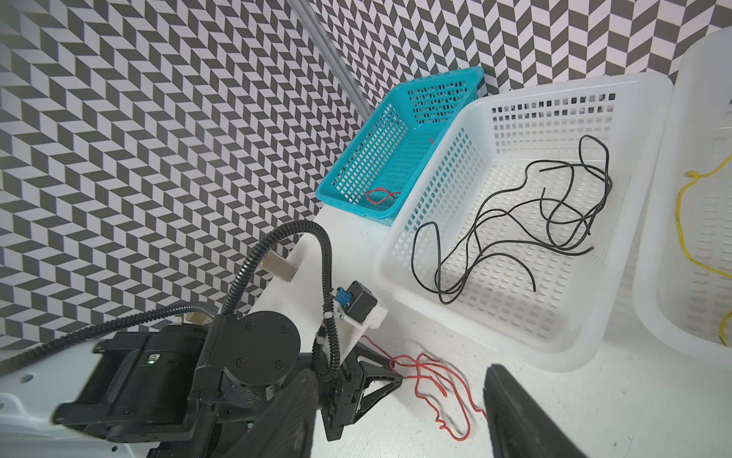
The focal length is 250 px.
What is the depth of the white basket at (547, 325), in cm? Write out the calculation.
Physical size ≈ 26.4 cm
Edges: (425, 167), (634, 232)
Size in pixels = √((634 − 425)² + (232 − 167)²) = 219 px
Distance = focal length × physical size / size in pixels = 250 × 26.4 / 219 = 30.1 cm
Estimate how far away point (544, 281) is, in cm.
34.5
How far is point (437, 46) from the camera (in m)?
0.513
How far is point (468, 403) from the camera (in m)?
0.318
